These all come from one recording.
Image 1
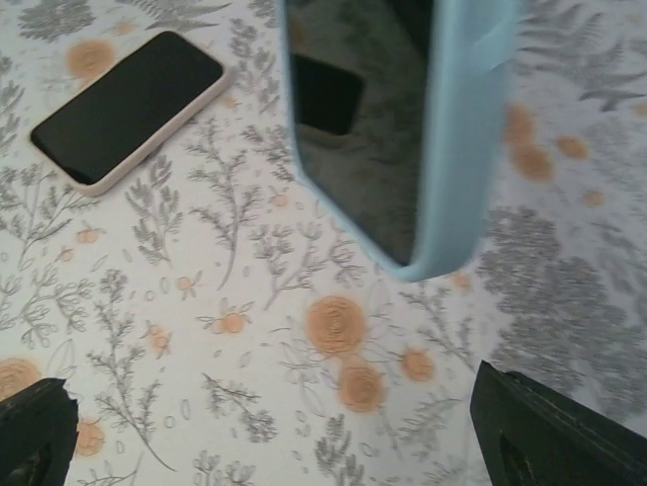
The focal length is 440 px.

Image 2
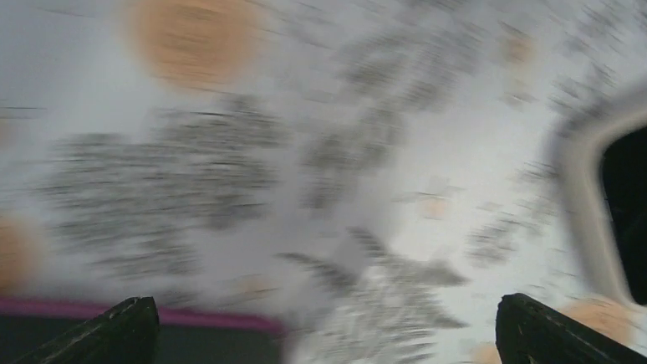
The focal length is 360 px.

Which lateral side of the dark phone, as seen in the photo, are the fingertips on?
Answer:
left
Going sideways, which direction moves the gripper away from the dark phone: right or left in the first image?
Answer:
right
